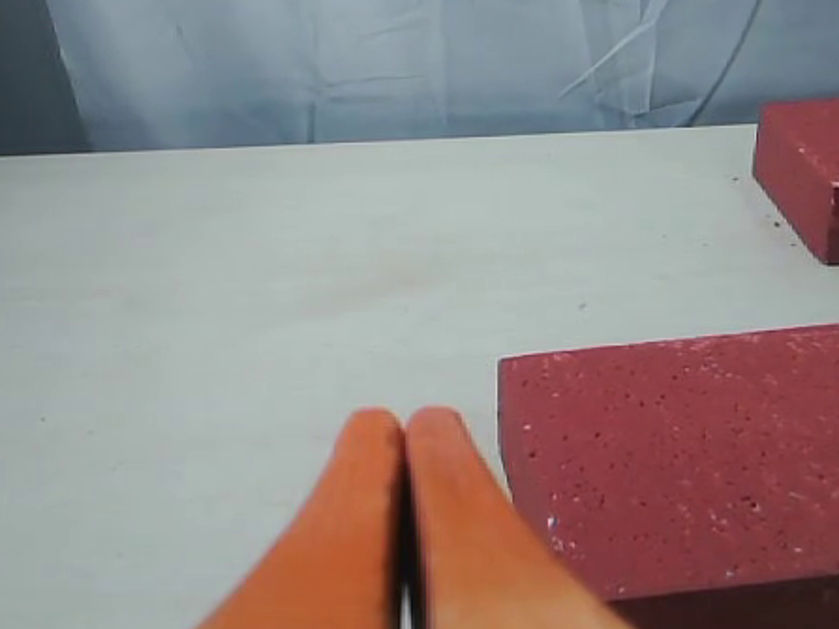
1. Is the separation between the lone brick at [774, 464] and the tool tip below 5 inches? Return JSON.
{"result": false}
